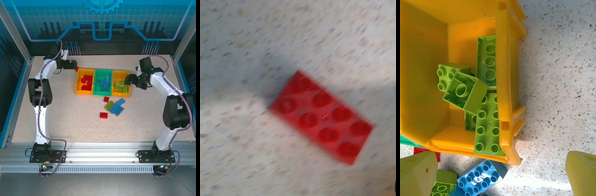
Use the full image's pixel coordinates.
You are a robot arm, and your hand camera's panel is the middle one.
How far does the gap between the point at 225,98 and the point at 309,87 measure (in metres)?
0.057

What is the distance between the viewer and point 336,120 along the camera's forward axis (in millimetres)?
155

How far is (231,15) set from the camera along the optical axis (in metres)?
0.164

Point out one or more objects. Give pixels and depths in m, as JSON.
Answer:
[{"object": "red brick", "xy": [323, 116], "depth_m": 0.153}]

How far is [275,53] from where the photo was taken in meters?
0.169

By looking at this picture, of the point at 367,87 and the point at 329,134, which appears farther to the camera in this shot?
the point at 367,87

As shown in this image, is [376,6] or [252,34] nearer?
[252,34]

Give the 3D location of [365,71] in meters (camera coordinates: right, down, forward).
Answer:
(0.052, -0.020, 0.186)

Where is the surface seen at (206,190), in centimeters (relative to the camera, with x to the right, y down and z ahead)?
(-5.7, 5.8, 14.5)

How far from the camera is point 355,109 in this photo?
179mm

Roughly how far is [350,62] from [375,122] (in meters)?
0.049

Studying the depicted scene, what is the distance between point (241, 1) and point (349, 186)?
0.504ft

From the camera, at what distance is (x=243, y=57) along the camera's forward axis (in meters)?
0.162

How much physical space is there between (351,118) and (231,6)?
11.5 centimetres

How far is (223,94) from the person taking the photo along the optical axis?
155 millimetres

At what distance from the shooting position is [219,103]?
0.504ft

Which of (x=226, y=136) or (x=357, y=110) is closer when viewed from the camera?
(x=226, y=136)

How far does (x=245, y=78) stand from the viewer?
16.0cm
